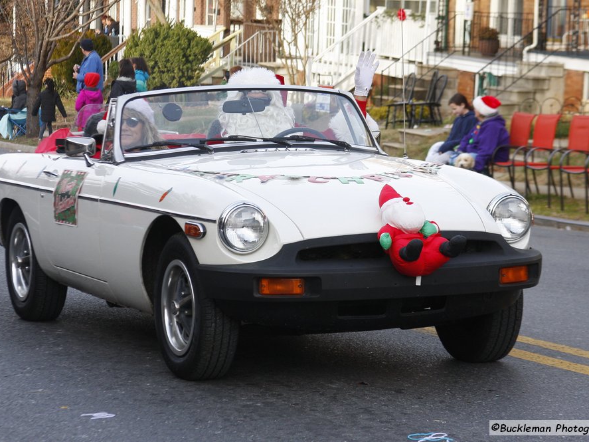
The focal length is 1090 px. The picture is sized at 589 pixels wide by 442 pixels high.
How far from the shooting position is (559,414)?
4.87 m

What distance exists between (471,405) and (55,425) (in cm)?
187

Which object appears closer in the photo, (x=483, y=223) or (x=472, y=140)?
(x=483, y=223)

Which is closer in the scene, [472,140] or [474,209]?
[474,209]

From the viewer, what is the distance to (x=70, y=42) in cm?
3236

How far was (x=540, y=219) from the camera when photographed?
1424 centimetres

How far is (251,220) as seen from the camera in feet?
16.1

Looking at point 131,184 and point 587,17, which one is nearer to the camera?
point 131,184

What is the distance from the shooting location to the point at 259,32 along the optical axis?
34280 mm

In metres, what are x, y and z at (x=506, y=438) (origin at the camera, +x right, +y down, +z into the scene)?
(0.88, 0.90, 4.50)

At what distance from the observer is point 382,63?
94.1ft

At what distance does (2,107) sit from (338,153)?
912 inches

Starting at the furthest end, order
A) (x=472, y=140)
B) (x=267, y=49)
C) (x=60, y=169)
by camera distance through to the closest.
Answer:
(x=267, y=49) > (x=472, y=140) > (x=60, y=169)

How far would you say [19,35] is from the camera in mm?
29926

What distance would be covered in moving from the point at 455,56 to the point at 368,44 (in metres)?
3.56

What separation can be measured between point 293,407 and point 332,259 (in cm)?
69

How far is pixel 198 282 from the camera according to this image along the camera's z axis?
501cm

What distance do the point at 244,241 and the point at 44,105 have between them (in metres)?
21.4

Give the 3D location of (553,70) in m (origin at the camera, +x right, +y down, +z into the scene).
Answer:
(5.57, -3.24, 23.38)

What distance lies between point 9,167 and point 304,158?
2.30 meters

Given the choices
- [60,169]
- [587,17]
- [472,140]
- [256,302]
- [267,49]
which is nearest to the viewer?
[256,302]

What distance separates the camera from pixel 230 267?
4.87 m

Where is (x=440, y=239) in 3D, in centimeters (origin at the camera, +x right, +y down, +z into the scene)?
(67, 8, 495)
